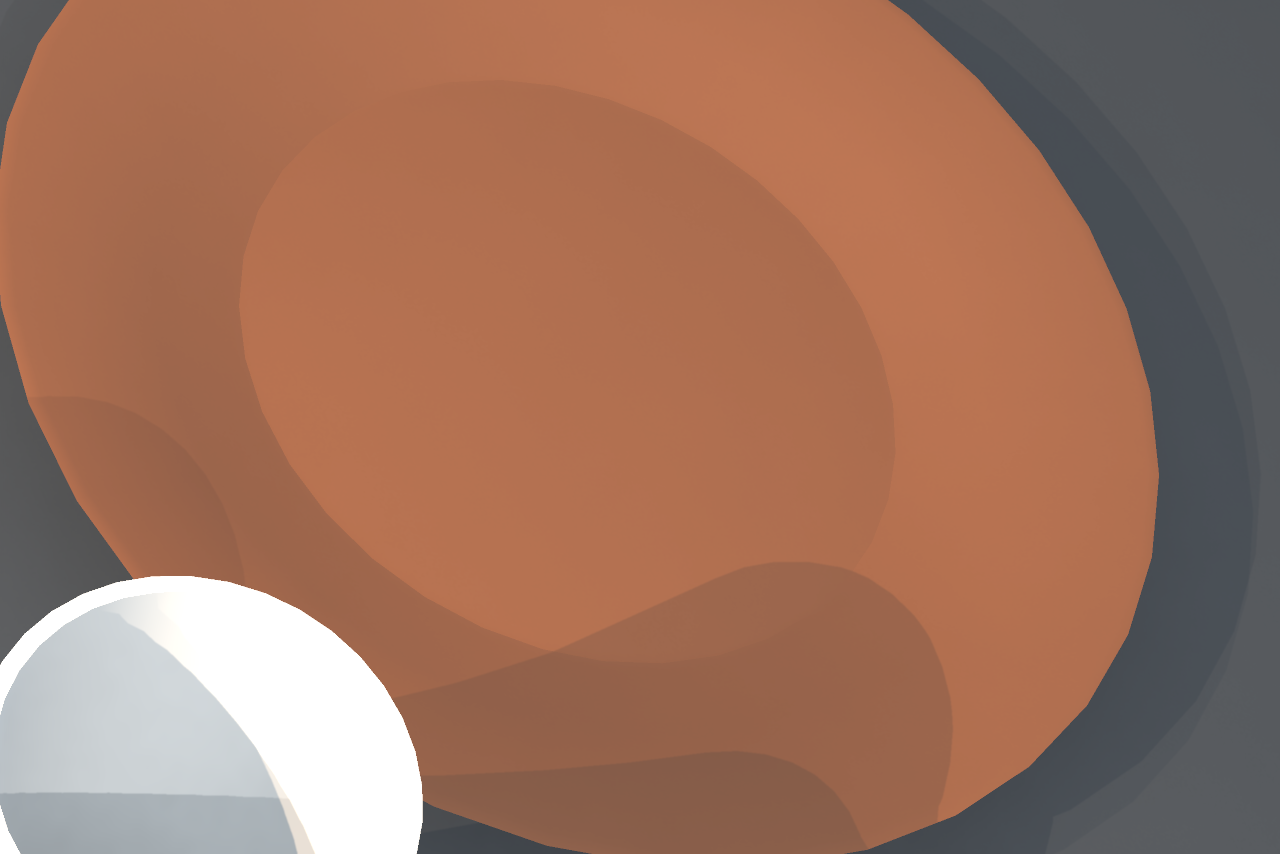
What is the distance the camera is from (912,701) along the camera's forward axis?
27.19 inches

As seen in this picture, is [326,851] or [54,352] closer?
[326,851]

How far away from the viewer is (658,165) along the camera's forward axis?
0.761 meters

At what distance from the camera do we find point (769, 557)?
0.711 meters

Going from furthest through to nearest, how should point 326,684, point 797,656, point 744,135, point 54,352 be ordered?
point 744,135 → point 797,656 → point 54,352 → point 326,684

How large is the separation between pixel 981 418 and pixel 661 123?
10.2 cm

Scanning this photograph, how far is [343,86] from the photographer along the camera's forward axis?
0.737 m

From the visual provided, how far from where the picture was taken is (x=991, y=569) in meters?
0.721

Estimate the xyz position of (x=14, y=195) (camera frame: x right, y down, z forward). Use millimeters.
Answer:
(-126, -47, 666)

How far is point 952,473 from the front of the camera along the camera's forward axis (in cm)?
73.7

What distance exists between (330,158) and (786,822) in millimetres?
183

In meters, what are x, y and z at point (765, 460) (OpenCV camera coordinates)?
(0.028, 0.007, 0.725)

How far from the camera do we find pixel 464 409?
0.703 metres

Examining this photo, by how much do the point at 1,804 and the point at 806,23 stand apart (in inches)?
12.36

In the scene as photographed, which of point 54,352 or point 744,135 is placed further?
point 744,135

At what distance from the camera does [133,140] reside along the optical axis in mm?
696

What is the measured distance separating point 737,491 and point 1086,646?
3.23 inches

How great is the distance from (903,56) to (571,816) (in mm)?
234

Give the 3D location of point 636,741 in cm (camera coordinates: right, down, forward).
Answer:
(-0.1, 6.3, 66.4)

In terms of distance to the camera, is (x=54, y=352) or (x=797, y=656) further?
(x=797, y=656)

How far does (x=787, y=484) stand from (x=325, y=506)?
0.108 meters

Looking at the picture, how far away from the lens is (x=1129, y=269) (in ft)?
2.641

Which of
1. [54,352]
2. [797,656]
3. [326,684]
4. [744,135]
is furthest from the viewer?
[744,135]
